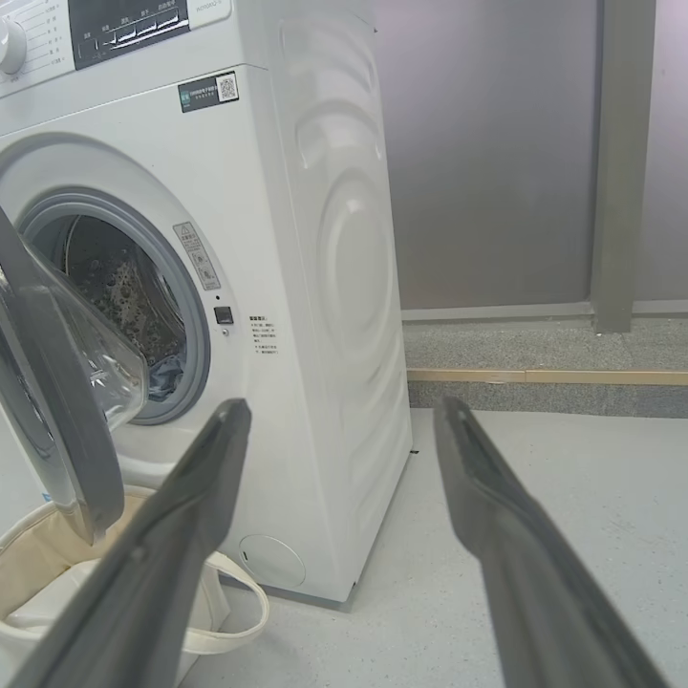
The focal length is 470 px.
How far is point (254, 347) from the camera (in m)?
0.56
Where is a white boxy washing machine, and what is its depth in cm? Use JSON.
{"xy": [161, 122], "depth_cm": 48.4}
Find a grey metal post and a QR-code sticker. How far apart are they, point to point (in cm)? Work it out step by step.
Grey metal post: at (615, 144), depth: about 110.6 cm
QR-code sticker: at (228, 94), depth: about 44.9 cm
Offset in the image plane: about 79.5 cm
Depth offset = 110.6 - 44.9 = 65.7 cm
Total distance = sqrt(offset in the image plane^2 + depth offset^2) = sqrt(79.5^2 + 65.7^2) = 103.1 cm
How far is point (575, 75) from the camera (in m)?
1.11
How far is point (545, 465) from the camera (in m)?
0.96
